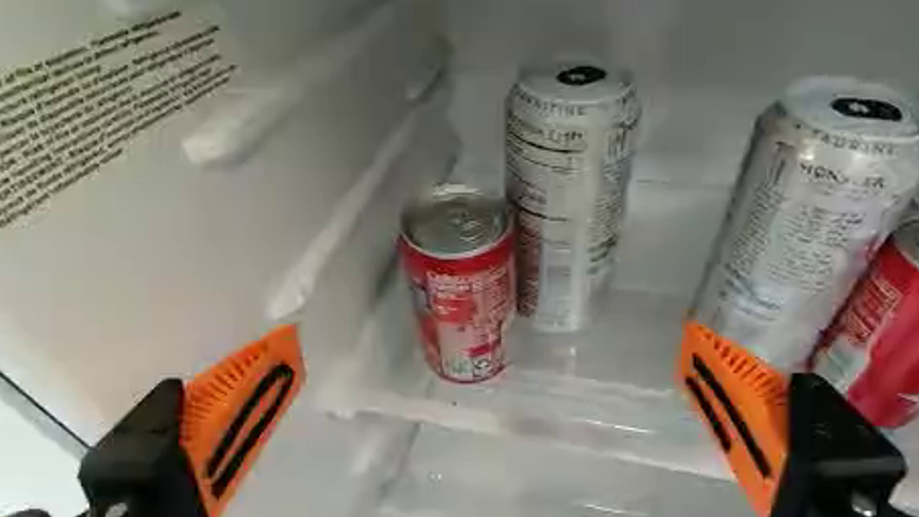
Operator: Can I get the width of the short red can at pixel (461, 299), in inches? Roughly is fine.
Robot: It measures about 2 inches.
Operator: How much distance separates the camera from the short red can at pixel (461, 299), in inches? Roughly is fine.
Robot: That's 9 inches.
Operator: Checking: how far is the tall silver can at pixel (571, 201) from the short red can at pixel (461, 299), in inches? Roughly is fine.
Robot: Around 3 inches.
